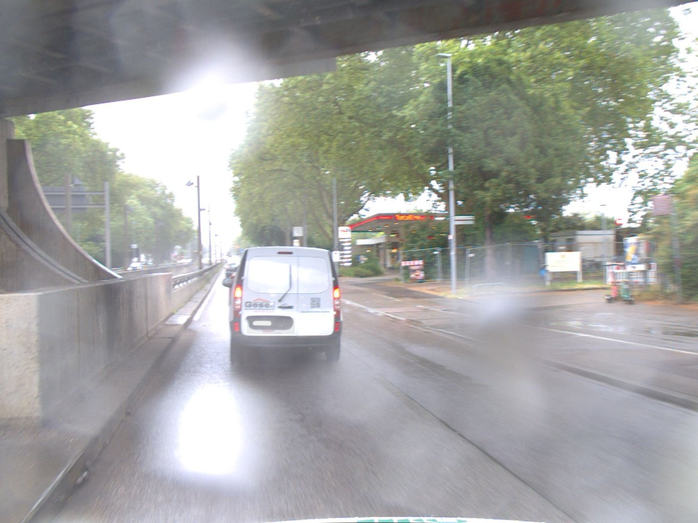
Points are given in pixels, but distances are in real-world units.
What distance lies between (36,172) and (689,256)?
1731 cm

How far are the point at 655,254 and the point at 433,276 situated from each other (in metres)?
22.5

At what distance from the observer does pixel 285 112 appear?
42.8 metres

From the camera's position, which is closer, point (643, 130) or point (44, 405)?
point (44, 405)

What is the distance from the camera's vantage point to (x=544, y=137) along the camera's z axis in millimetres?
30890

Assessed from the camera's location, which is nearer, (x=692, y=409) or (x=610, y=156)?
(x=692, y=409)

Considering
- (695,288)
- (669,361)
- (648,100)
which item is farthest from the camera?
(648,100)

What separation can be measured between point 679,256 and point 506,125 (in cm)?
1178

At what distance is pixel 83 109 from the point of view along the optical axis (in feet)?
58.8

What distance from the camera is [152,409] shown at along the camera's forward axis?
7703 millimetres

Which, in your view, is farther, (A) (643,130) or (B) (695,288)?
(A) (643,130)

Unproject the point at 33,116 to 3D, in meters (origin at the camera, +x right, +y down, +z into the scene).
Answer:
(-8.19, -3.59, 18.61)

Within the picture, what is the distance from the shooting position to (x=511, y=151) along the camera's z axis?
28923mm

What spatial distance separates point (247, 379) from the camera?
10.1m

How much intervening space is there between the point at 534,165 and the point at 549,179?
3.67ft

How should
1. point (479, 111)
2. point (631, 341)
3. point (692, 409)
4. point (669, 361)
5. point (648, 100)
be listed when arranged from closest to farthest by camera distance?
1. point (692, 409)
2. point (669, 361)
3. point (631, 341)
4. point (479, 111)
5. point (648, 100)

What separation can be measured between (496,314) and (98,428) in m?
16.0

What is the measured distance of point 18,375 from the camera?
5966mm

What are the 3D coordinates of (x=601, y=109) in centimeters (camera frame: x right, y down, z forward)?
(1338, -767, 3681)

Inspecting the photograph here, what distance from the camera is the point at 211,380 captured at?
1000 centimetres

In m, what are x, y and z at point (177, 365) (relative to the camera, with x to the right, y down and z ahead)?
(-2.65, 1.53, 11.02)

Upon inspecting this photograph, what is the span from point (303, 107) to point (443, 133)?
41.3 ft

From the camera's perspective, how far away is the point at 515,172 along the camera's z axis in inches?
1163
